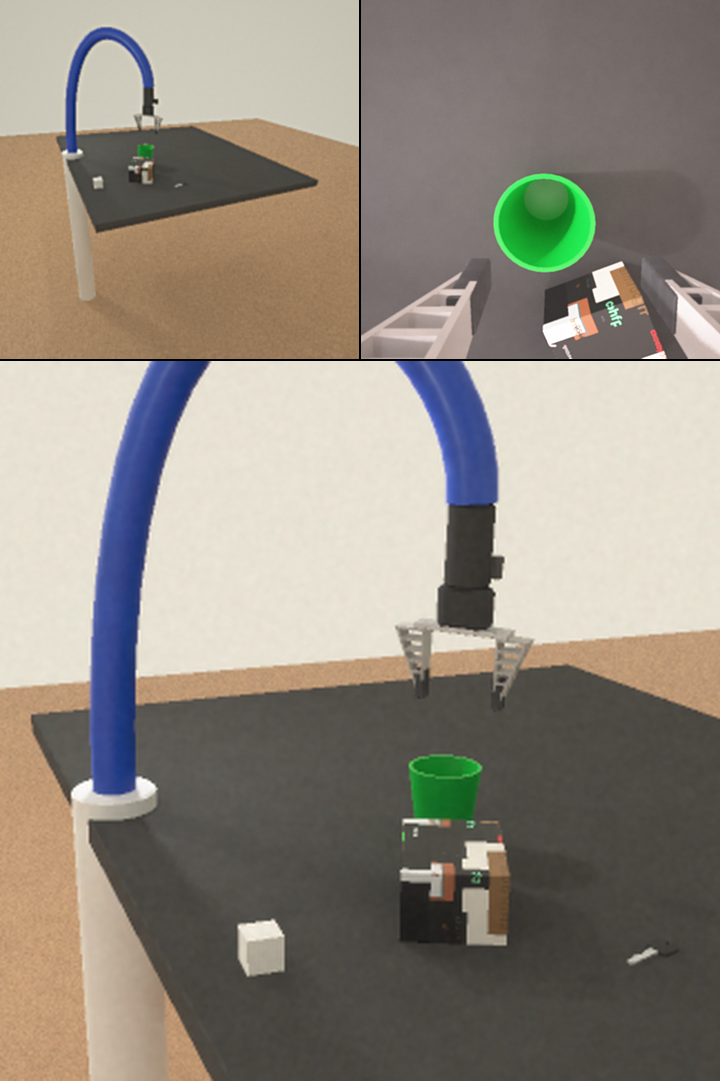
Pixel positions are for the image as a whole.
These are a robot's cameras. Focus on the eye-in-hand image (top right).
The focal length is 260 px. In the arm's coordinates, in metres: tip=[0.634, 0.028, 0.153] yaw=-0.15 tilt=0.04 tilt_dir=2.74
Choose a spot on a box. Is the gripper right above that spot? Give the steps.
Box: at (600, 318)
Going straight down, the gripper lands at: (558, 199)
Offset right in the picture ≈ 0.034 m
Offset up in the picture ≈ -0.086 m
Picture right, in the arm's axes = (cos(yaw), sin(yaw)) = (cos(-0.15), sin(-0.15)) = (0.989, -0.149)
Picture up, in the arm's axes = (-sin(yaw), cos(yaw)) = (0.149, 0.989)
Move = offset right · picture right + offset up · picture up = 0.034 · (0.989, -0.149) + (-0.086) · (0.149, 0.989) = (0.021, -0.090) m
New position = tip + move = (0.634, 0.028) + (0.021, -0.090) = (0.655, -0.062) m
Distance to move = √(0.021² + (-0.090)²) = 0.092 m
Lined up (within 0.02 m)? 0.092 ≥ 0.02, so no
